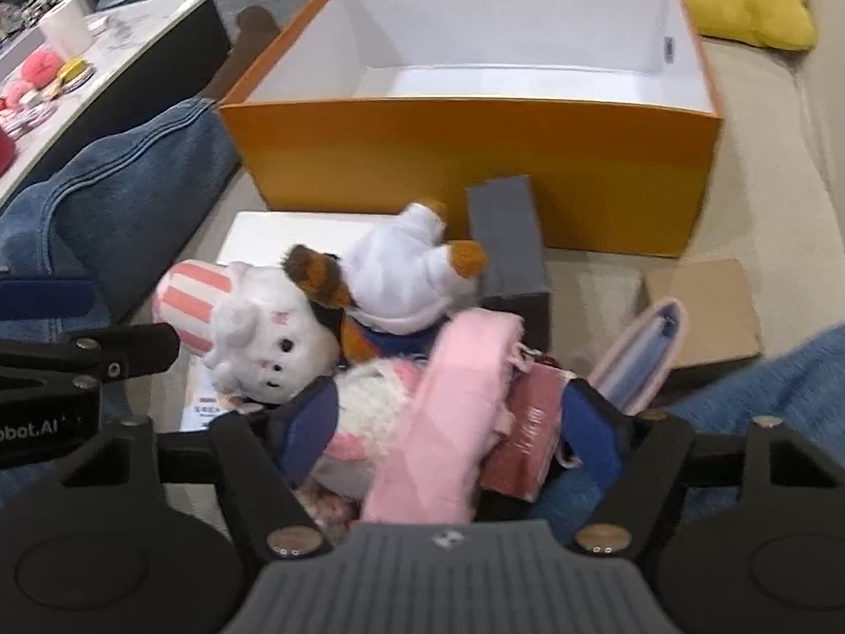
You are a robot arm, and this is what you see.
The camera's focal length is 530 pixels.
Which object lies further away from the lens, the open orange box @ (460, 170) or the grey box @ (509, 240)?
That would be the open orange box.

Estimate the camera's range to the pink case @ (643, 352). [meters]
About 0.175 m.

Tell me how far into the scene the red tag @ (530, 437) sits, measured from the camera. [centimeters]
It's 18.5 cm away.

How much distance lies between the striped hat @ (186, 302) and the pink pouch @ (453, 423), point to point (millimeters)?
roughly 173 mm

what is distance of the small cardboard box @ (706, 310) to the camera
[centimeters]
Maybe 25.5 cm.

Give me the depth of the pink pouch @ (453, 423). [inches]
6.7 in from the camera.

